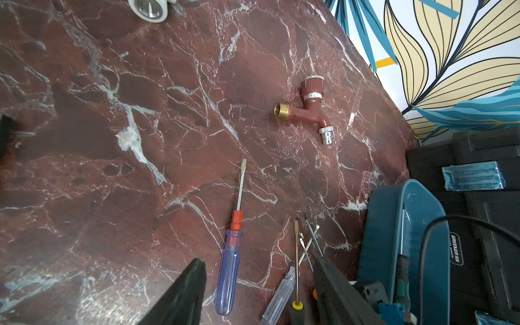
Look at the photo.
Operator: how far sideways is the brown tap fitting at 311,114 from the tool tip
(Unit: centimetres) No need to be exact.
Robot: right by 8 cm
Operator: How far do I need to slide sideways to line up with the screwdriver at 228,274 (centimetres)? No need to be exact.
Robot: left by 4 cm
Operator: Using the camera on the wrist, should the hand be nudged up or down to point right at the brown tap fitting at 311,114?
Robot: up
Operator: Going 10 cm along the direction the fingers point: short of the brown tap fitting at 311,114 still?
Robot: yep
